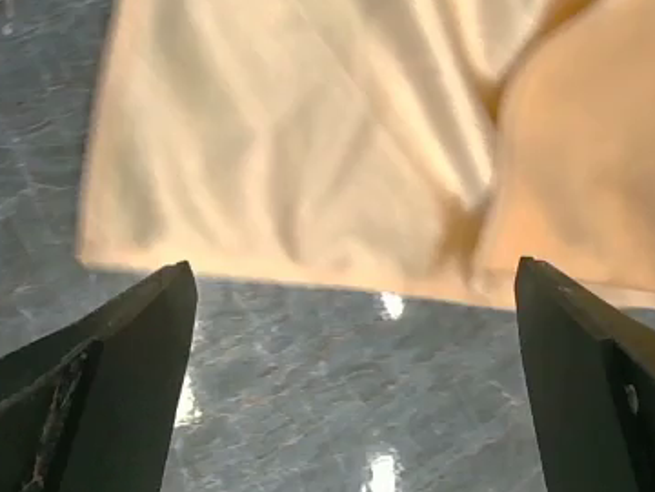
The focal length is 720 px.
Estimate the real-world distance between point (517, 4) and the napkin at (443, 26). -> About 38 millimetres.
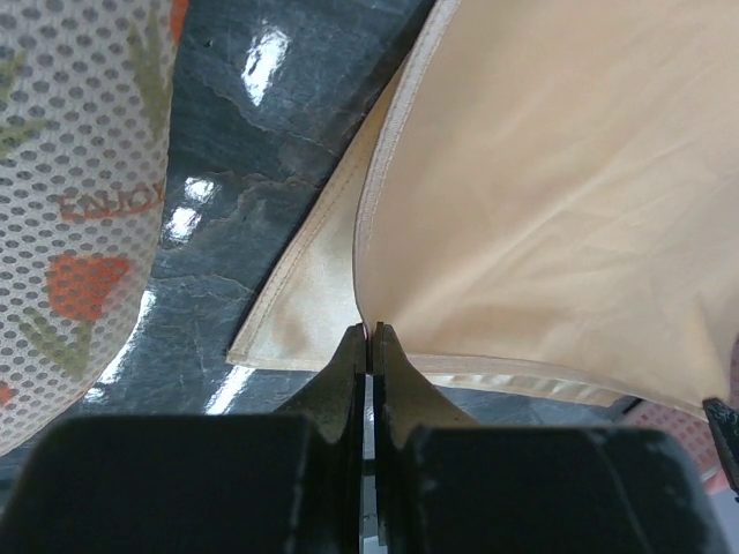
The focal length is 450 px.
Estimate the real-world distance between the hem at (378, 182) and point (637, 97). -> About 132 millimetres.
